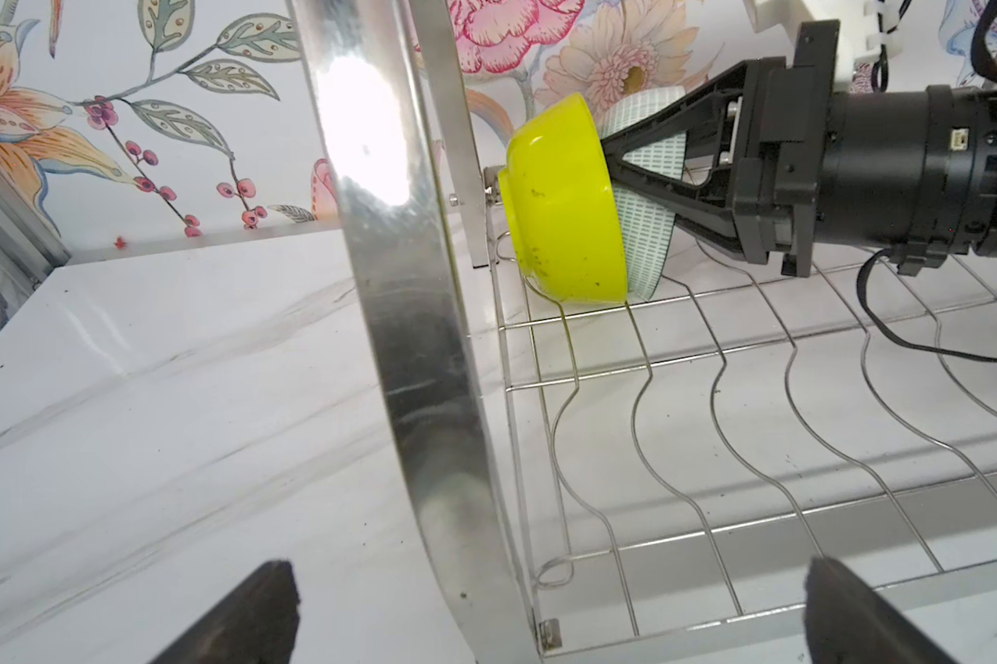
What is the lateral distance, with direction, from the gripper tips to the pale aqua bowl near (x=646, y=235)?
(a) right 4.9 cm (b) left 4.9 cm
a
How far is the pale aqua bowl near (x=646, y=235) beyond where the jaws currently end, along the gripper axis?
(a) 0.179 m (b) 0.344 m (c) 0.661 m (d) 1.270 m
a
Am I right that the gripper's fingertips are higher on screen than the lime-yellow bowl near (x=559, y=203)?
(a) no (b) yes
a
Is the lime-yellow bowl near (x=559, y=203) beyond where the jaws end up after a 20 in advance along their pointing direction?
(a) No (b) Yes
a
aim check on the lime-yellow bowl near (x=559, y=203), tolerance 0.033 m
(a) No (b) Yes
b
